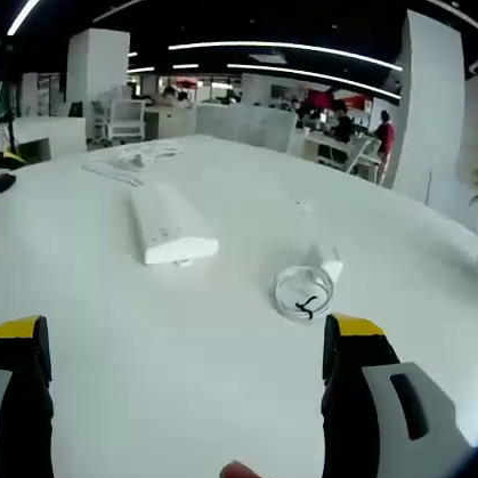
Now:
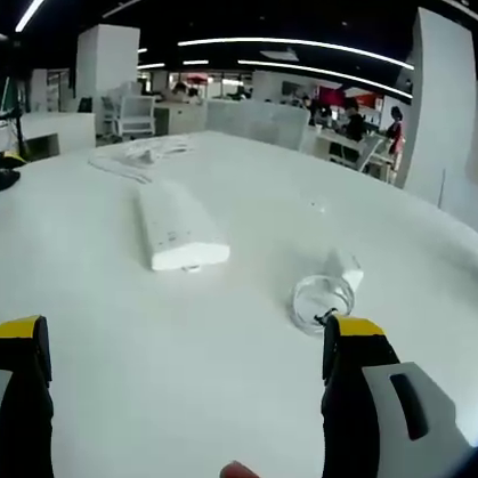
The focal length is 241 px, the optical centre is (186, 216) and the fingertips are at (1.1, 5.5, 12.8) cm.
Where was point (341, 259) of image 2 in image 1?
[321, 251]
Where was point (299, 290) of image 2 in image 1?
[281, 280]
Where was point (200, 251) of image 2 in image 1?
[190, 246]
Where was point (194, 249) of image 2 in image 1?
[184, 243]
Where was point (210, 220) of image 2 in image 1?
[199, 219]
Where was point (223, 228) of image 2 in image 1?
[211, 226]
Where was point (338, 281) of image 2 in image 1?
[318, 271]
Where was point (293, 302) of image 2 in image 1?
[276, 291]
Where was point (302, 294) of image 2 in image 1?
[285, 284]
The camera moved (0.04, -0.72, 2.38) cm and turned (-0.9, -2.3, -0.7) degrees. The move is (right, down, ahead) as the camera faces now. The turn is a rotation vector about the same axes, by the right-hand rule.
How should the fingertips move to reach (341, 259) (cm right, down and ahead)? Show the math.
In image 1: (321, 251)
Lens distortion: too large to triangulate
Depth by eye ≈ 23.5 cm
Right of the camera ≈ 18.0 cm
Down from the camera ≈ 5.0 cm
From the fingertips = (right, down, depth) − fingertips = (18.0, 5.0, 23.5) − (1.1, 5.5, 12.8) = (16.9, -0.5, 10.7) cm
Between the fingers? no
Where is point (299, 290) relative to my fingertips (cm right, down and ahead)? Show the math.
In image 1: (281, 280)
Lens distortion: too large to triangulate
Depth by eye ≈ 23.6 cm
Right of the camera ≈ 12.4 cm
Down from the camera ≈ 8.1 cm
From the fingertips = (right, down, depth) − fingertips = (12.4, 8.1, 23.6) − (1.1, 5.5, 12.8) = (11.3, 2.6, 10.8) cm
Between the fingers? no
